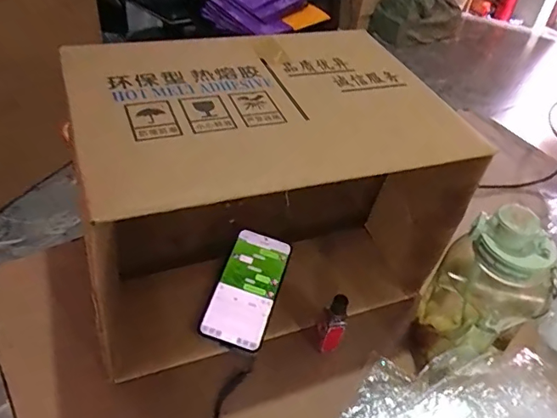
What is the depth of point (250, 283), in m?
0.59
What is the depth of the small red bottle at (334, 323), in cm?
55.1
